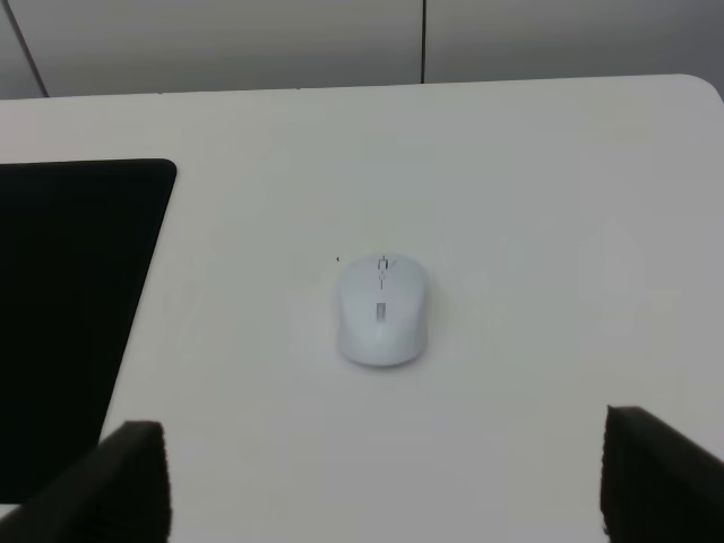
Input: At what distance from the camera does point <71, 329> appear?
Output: 18.9 inches.
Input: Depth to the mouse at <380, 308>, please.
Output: 18.1 inches.
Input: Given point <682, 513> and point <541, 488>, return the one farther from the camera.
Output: Point <541, 488>.
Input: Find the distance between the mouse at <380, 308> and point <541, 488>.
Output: 5.9 inches.
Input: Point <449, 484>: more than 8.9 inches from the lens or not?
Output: Yep.
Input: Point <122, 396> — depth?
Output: 17.5 inches.
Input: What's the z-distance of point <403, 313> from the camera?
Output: 18.1 inches.
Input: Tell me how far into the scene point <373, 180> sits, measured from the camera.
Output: 22.7 inches.
